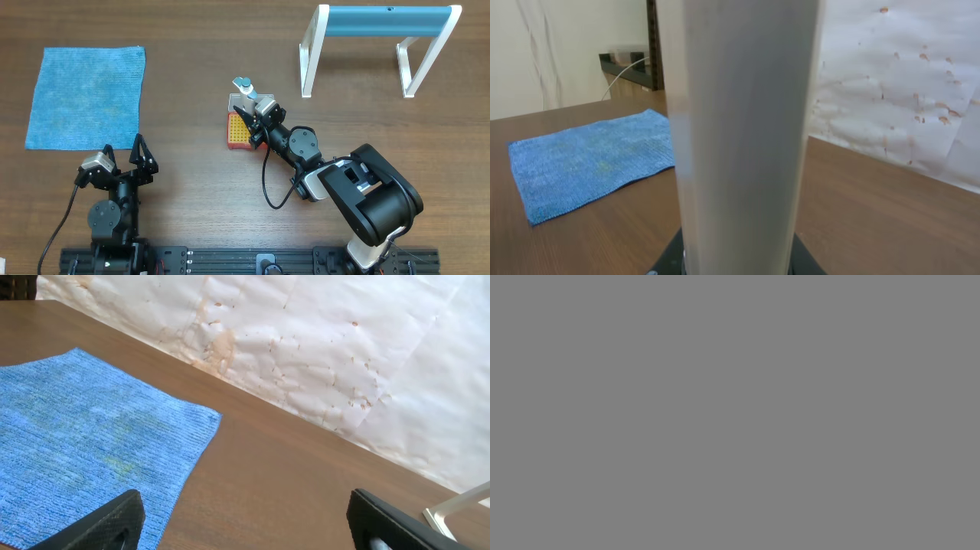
Fingertips to the cloth at (x=77, y=434): how far? Use a full sentence.
Measured at the fingertips, my distance to the cloth at (x=77, y=434) is 0.287 meters.
